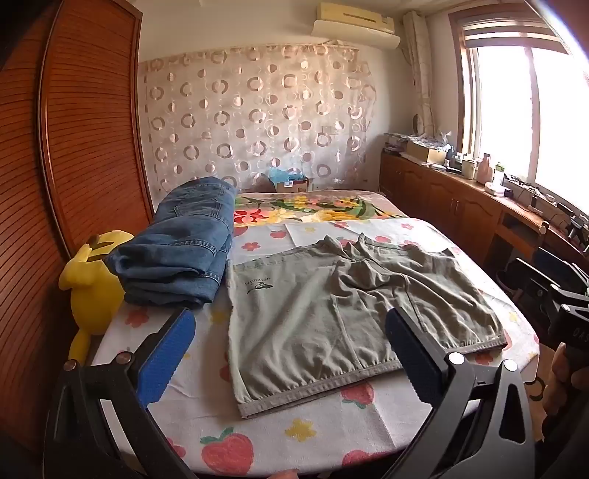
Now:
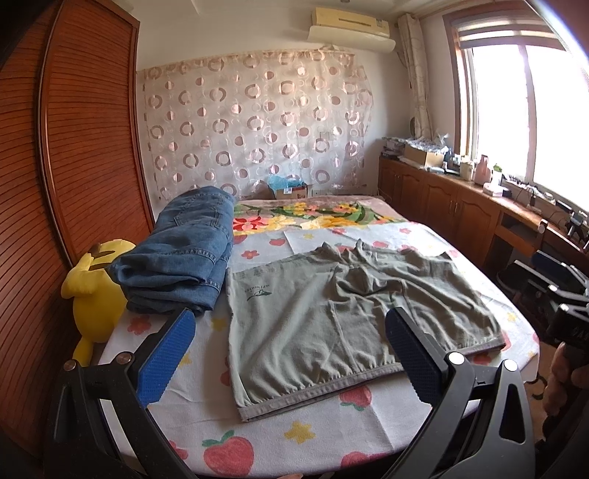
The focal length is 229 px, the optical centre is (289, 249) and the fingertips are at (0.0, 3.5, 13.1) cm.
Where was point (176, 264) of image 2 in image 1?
[175, 255]
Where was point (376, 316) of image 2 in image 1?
[378, 312]
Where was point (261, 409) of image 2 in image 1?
[261, 405]
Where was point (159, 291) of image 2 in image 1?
[158, 283]
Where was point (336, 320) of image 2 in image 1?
[338, 315]
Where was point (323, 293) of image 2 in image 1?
[324, 287]
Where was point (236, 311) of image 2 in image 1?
[236, 304]
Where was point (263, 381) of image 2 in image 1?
[264, 377]
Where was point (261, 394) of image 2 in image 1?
[261, 390]
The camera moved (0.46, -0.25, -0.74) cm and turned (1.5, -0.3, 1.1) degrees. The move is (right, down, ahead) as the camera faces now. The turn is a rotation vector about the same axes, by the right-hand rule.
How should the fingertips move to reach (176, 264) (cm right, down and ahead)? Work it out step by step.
In image 1: (175, 255)
Lens distortion: small
Without the rotation = (175, 255) rotated by (-1.5, 0.3, -1.1) degrees = (177, 263)
Parallax in x = 177 - 176 = 1 px, too small to triangulate
Depth by eye: about 28.8 cm
Right of the camera: about -15.5 cm
Down from the camera: about 2.0 cm
Offset = (right, down, depth) - fingertips = (-15.5, 2.0, 28.8) - (0.0, 3.5, 13.1) = (-15.5, -1.5, 15.7) cm
Is that point where the fingertips would close? no
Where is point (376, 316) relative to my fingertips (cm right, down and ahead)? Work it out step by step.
In image 1: (378, 312)
Lens distortion: small
Without the rotation = (378, 312) rotated by (-1.5, 0.3, -1.1) degrees = (381, 317)
Parallax in x = 381 - 376 = 5 px, too small to triangulate
Depth by eye: about 29.0 cm
Right of the camera: about 12.0 cm
Down from the camera: about 9.2 cm
Offset = (right, down, depth) - fingertips = (12.0, 9.2, 29.0) - (0.0, 3.5, 13.1) = (12.0, 5.7, 15.9) cm
Is that point where the fingertips would close? no
